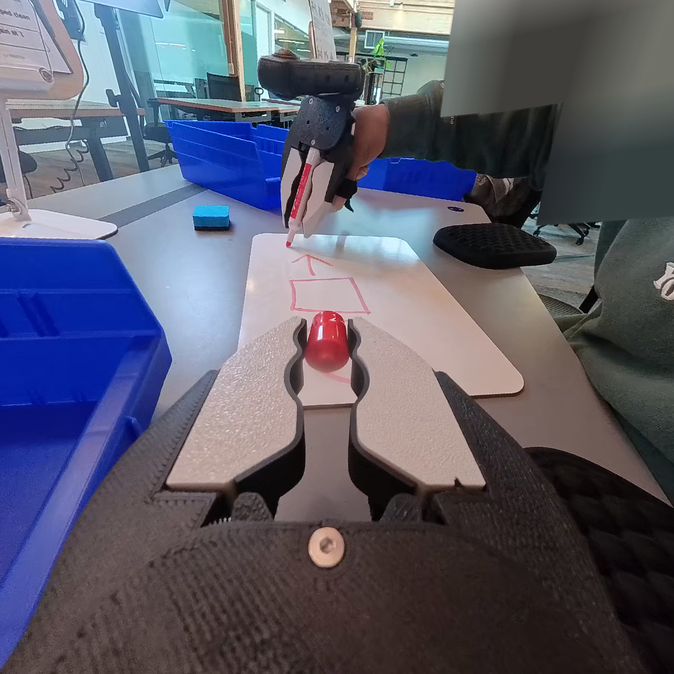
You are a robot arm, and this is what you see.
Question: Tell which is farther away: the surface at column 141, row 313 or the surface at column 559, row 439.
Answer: surface at column 559, row 439

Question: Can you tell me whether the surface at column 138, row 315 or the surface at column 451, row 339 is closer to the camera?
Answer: surface at column 138, row 315

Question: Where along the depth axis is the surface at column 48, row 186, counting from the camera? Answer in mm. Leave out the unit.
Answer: 2478

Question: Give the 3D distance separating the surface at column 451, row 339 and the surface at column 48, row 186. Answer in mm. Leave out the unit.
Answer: 3591

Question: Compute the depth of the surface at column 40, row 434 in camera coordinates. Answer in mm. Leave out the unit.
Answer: 170

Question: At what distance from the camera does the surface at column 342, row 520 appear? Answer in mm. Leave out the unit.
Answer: 154

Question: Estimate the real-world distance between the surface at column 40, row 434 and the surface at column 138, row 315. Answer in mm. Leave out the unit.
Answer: 91

